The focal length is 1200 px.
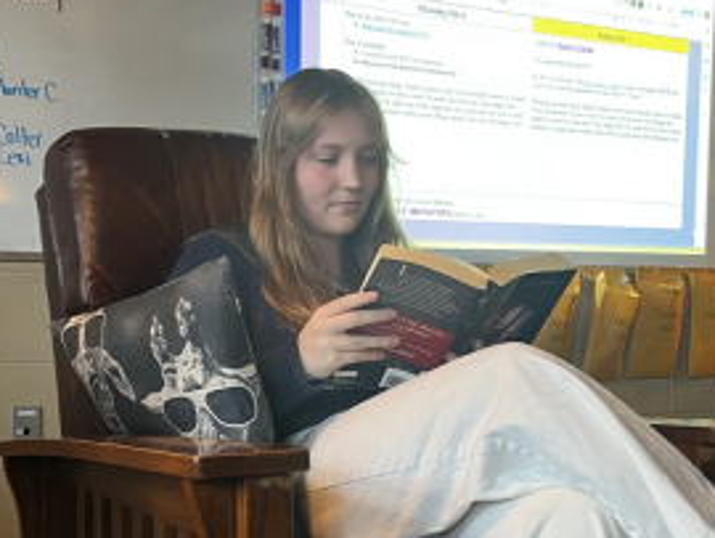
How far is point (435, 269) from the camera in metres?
1.39

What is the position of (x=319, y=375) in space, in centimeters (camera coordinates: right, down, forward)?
(-5, 13, 142)

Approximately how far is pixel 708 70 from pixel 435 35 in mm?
939

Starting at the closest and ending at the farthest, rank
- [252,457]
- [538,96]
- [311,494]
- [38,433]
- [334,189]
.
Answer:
[252,457] → [311,494] → [334,189] → [38,433] → [538,96]

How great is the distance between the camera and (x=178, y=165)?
5.60ft

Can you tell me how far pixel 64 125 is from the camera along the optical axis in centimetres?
230

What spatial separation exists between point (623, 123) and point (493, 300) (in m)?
1.90

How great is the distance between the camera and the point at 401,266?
1.39 meters

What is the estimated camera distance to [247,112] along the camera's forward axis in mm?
2541

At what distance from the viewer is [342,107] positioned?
5.59 ft

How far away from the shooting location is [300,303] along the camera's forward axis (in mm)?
1581

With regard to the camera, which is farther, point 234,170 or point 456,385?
point 234,170

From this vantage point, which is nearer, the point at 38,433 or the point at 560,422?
the point at 560,422

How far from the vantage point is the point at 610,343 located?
10.2ft

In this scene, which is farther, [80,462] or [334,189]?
[334,189]

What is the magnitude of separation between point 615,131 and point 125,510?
7.05 ft

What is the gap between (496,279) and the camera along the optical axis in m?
1.43

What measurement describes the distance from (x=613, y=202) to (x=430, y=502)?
2.05 metres

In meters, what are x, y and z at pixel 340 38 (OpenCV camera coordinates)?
(-0.04, -0.51, 2.70)

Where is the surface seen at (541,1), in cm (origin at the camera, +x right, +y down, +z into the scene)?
(45, -65, 306)

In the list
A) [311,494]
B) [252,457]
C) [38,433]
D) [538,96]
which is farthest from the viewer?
[538,96]

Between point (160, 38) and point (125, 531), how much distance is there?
1313mm

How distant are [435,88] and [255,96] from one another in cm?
50
